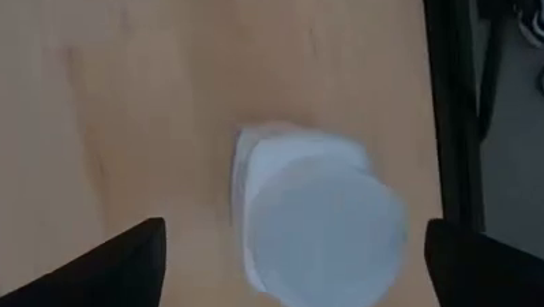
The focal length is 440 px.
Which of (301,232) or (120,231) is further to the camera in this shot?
(120,231)

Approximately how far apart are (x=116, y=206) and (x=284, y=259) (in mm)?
99

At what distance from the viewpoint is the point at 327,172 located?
11.3 centimetres

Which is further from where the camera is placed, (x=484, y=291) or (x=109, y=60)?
(x=109, y=60)

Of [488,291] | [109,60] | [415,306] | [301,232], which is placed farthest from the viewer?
[415,306]

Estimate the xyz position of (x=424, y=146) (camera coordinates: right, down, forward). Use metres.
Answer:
(0.071, -0.003, 0.207)

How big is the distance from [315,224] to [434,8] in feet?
0.429

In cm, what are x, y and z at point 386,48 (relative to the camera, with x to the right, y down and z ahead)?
(5.0, -4.6, 19.6)

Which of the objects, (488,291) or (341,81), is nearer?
(488,291)

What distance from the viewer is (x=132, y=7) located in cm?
17.4

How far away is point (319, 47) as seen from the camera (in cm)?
19.0

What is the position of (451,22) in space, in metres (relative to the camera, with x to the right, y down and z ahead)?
(0.078, -0.057, 0.195)

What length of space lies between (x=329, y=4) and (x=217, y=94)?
61 millimetres

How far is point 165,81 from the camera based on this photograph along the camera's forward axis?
180mm

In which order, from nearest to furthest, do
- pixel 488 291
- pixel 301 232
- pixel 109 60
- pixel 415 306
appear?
1. pixel 488 291
2. pixel 301 232
3. pixel 109 60
4. pixel 415 306

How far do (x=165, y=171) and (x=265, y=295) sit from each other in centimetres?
7.3

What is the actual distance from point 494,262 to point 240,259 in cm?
13.1

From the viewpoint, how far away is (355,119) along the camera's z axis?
7.81 inches

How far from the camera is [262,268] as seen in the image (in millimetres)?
113

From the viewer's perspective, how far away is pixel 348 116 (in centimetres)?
19.7

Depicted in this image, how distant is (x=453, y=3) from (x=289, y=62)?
7.4cm

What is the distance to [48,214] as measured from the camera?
0.584 ft

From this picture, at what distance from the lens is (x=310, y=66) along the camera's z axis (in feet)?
0.626
